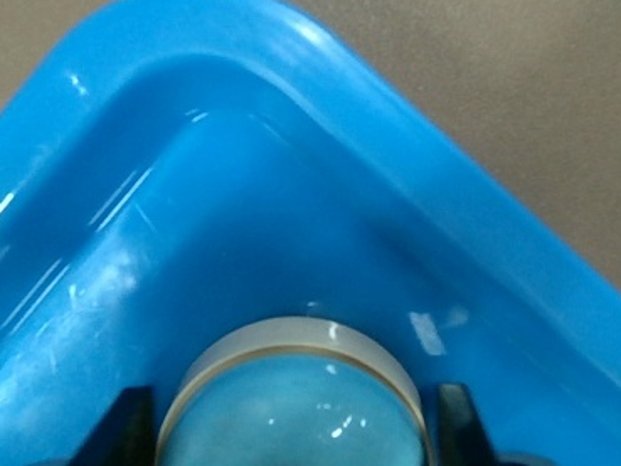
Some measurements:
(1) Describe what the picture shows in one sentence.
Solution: A round, light blue object with a pale rim sits between dark gripper fingers over a shiny blue tray on a brownish-grey surface.
(2) distance camera the point at pixel (295, 446)
Reply in plain English.
Solution: Roughly 0.127 m from the viewpoint.
(3) Compared with the point at (138, 147), is the point at (562, 397) farther from the camera?
Solution: yep
(4) Guess how far the point at (234, 12) is from the lens. Reply in plain English.
Solution: That's 0.106 m.
(5) For the point at (86, 243) and the point at (586, 359), how much farther from the camera is the first? Reply in plain English.
Solution: I'd say 0.026 m.
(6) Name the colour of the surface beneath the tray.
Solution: Brownish grey.
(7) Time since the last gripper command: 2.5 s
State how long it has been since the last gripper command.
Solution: 2.5 s
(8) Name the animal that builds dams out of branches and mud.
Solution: The beaver.
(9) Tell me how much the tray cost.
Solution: Can't tell from the photo.
